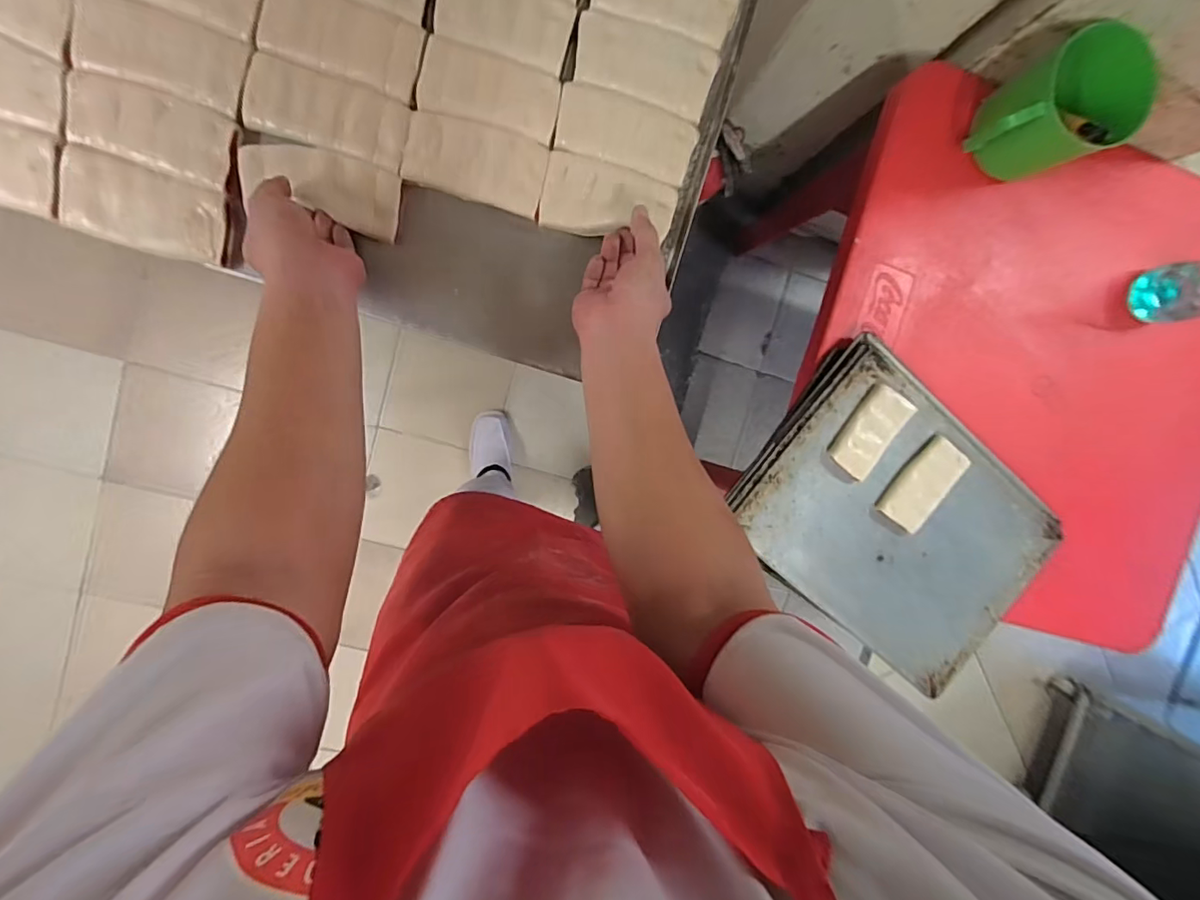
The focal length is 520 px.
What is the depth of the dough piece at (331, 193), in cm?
48.9
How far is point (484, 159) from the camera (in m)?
0.502
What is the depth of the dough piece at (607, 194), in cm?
52.2
